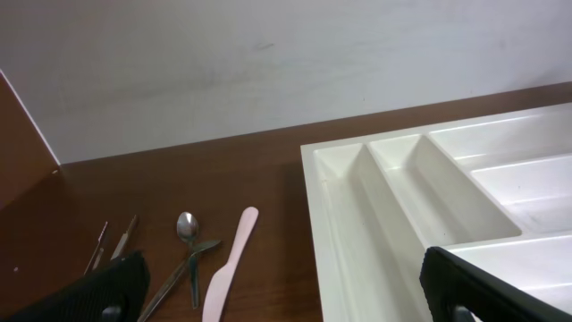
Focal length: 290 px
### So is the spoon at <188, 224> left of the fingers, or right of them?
left

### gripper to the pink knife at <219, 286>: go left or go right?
left

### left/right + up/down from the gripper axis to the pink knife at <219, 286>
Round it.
7 centimeters to the left and 18 centimeters down

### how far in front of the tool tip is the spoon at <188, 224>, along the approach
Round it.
23 centimeters

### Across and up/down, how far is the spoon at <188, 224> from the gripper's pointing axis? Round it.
13 centimeters to the left and 16 centimeters down

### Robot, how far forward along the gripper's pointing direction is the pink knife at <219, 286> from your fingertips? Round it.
14 centimeters

